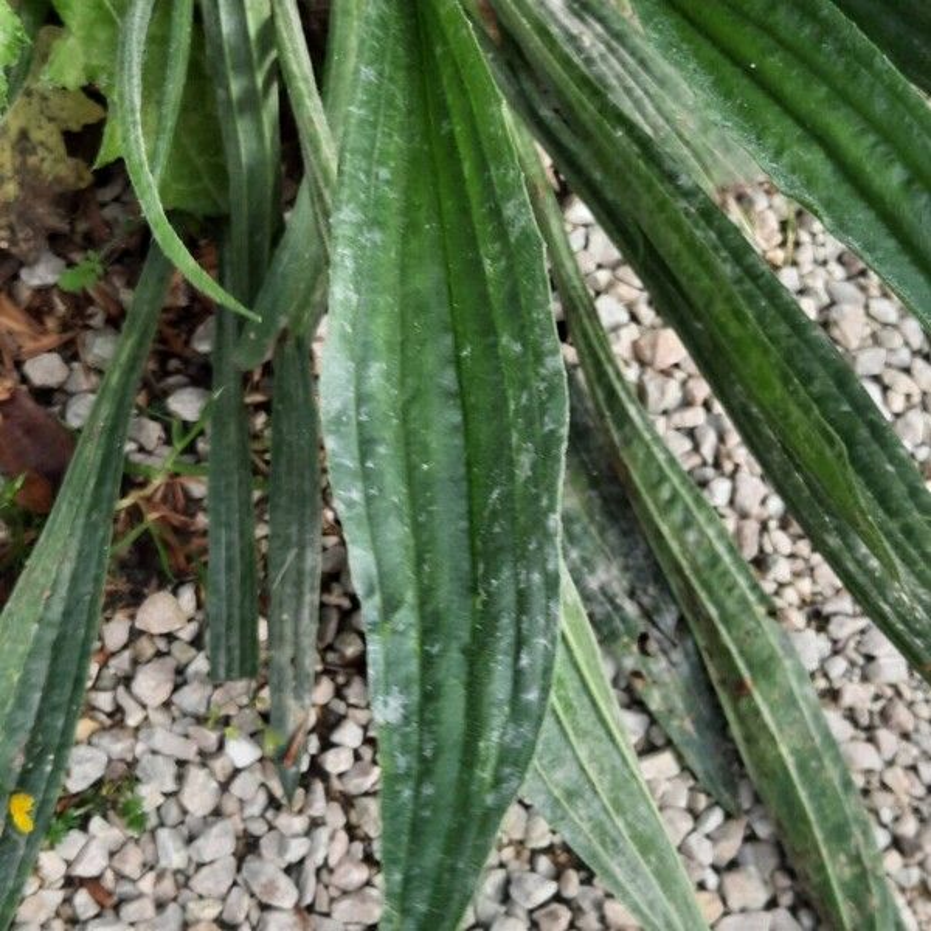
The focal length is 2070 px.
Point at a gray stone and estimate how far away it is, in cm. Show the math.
Pixel: (269, 883)
Edge pixels: (244, 861), (295, 903)
Apparent size = √((295 - 244)² + (903 - 861)²) = 66 px
Physical size ≈ 1.9 cm
Depth = focal length · physical size / apparent size = 2070 · 1.9 / 66 = 59.6 cm
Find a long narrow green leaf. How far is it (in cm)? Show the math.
Pixel: (740, 655)
Edge pixels: (554, 250), (875, 930)
Apparent size = √((875 - 554)² + (930 - 250)²) = 752 px
Physical size ≈ 21.3 cm
Depth = focal length · physical size / apparent size = 2070 · 21.3 / 752 = 58.6 cm
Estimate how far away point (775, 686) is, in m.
0.585
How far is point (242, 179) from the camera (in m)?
0.576
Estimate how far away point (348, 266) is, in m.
0.437
